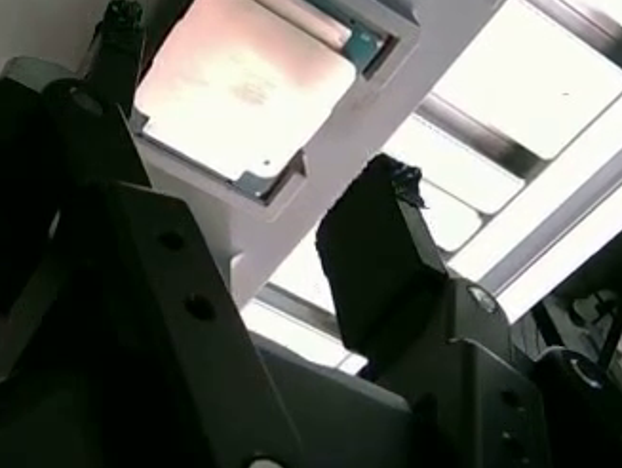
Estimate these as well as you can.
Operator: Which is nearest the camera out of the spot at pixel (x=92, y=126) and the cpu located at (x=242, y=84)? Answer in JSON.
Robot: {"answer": "spot at pixel (x=92, y=126)"}
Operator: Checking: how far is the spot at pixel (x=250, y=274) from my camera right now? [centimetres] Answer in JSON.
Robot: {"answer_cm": 23.3}
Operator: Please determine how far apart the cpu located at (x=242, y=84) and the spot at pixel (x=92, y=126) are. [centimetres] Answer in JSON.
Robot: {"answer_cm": 8.0}
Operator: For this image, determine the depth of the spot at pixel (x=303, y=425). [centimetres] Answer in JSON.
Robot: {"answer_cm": 8.1}
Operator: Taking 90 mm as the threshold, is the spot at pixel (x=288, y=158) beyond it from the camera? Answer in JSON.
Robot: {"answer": true}
